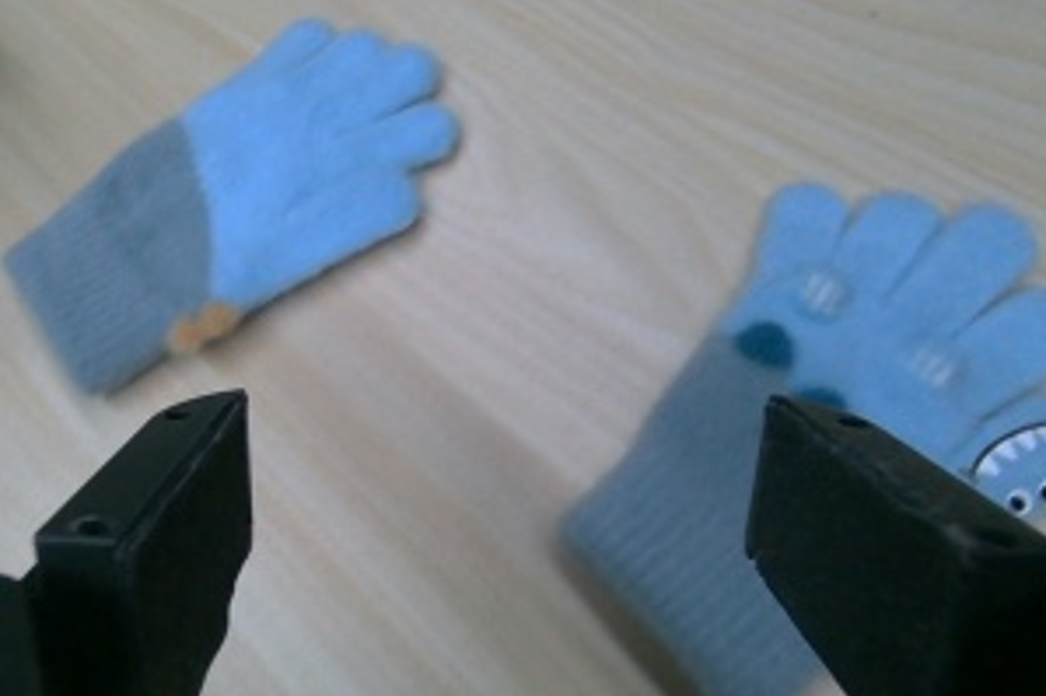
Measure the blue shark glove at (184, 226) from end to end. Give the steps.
Real size ≈ 13.4 cm
Edges: (35, 318), (438, 72)
Size in pixels = sqrt((438 - 35)^2 + (318 - 72)^2) = 472 px
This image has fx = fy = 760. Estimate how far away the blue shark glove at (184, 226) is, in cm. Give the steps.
Distance from the camera = focal length * real size / size in pixels = 760 * 13.4 / 472 = 21.6 cm
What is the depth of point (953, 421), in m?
0.17
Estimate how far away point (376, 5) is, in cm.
24.8
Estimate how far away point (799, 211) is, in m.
0.19
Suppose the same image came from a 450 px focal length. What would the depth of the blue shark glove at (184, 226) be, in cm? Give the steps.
Distance from the camera = focal length * real size / size in pixels = 450 * 13.4 / 472 = 12.8 cm
